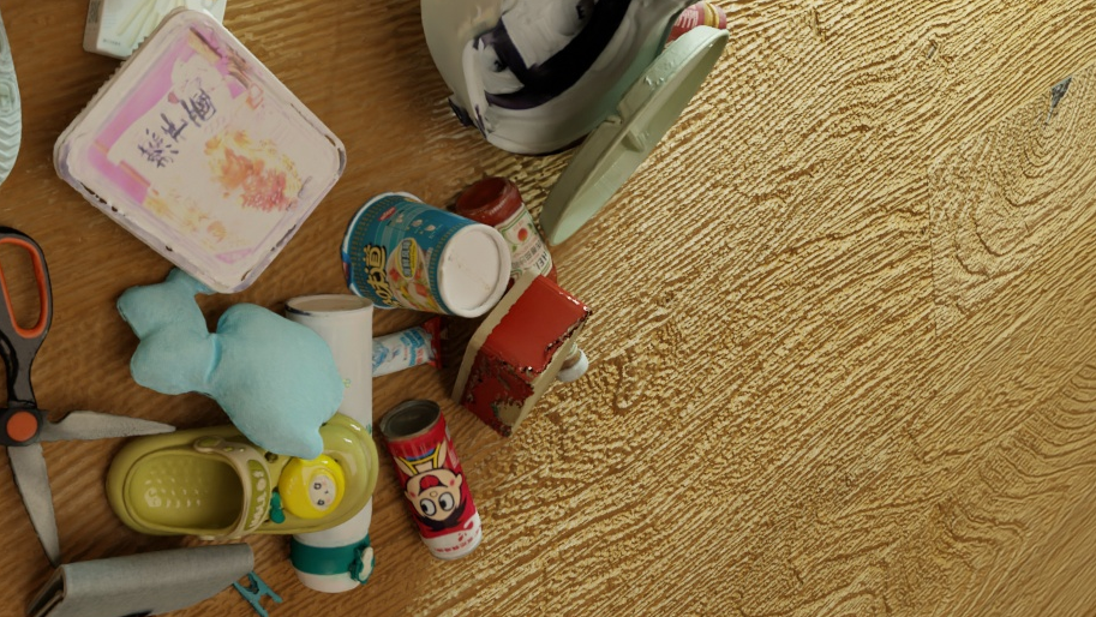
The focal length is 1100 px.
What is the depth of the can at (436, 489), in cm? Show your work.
Edges: (402, 402), (462, 557)
True size parallel to the image plane ~ 13.9 cm
Size in the image = sqrt((462 - 402)**2 + (557 - 402)**2) = 166 px
Distance from the camera = focal length * true size / size in the image = 1100 * 13.9 / 166 = 92.1 cm
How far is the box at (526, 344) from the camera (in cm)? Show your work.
Edges: (455, 401), (578, 299)
True size parallel to the image plane ~ 12.9 cm
Size in the image = sqrt((578 - 455)**2 + (401 - 299)**2) = 160 px
Distance from the camera = focal length * true size / size in the image = 1100 * 12.9 / 160 = 88.7 cm
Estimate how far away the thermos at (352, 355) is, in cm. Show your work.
Edges: (329, 294), (333, 593)
True size parallel to the image plane ~ 22.9 cm
Size in the image = sqrt((333 - 329)**2 + (593 - 294)**2) = 299 px
Distance from the camera = focal length * true size / size in the image = 1100 * 22.9 / 299 = 84.2 cm
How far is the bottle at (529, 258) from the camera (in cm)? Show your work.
Edges: (473, 182), (587, 369)
True size parallel to the image plane ~ 19.0 cm
Size in the image = sqrt((587 - 473)**2 + (369 - 182)**2) = 219 px
Distance from the camera = focal length * true size / size in the image = 1100 * 19.0 / 219 = 95.4 cm
